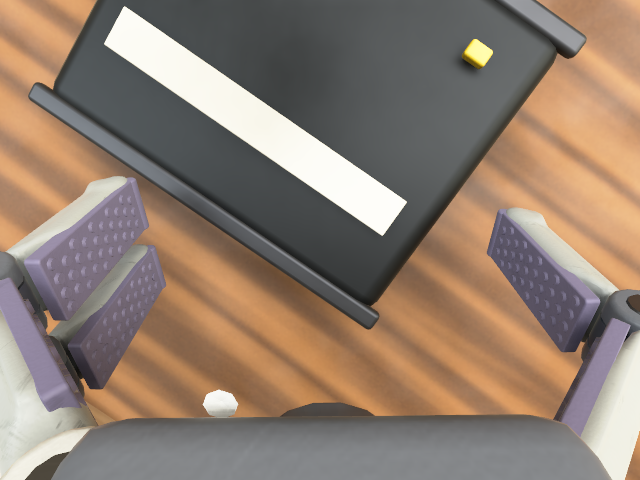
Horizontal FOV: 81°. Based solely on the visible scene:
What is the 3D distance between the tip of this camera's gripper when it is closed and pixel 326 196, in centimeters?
1.3

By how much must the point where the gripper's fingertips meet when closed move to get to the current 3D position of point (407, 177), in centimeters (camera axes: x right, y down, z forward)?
(3.0, -2.0, 0.0)

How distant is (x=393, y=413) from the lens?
199 millimetres

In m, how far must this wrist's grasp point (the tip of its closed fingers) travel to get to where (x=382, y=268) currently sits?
0.03

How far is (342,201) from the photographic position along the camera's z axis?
134mm

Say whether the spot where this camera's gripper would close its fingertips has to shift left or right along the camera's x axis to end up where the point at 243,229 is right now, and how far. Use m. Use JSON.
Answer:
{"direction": "left", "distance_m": 0.029}

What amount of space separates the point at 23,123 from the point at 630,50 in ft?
0.96

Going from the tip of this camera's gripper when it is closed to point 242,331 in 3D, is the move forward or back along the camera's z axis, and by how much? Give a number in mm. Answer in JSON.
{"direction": "forward", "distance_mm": 65}

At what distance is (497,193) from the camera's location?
18.0 cm

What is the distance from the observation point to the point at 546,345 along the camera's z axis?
0.19 meters

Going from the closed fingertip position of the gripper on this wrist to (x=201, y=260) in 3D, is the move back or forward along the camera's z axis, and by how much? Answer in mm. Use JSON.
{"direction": "forward", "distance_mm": 61}

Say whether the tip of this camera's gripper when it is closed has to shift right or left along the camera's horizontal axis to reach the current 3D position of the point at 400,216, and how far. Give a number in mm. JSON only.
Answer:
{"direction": "right", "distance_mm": 28}

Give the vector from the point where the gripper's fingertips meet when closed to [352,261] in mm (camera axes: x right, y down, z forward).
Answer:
(11, 10, 6)

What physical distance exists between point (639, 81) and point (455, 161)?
114 mm

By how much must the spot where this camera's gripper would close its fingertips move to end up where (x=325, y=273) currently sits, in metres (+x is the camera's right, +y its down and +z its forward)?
(0.001, 0.015, 0.007)

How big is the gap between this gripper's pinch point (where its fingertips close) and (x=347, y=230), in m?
0.01

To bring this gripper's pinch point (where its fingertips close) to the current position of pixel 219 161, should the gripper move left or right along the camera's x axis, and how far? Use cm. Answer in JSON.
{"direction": "left", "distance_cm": 3.7}

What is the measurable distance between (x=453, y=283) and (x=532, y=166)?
67mm

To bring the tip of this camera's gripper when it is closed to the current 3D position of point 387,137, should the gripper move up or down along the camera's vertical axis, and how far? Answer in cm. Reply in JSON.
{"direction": "up", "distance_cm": 3.4}

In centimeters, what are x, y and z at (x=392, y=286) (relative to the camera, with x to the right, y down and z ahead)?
(3.7, 2.4, 19.0)
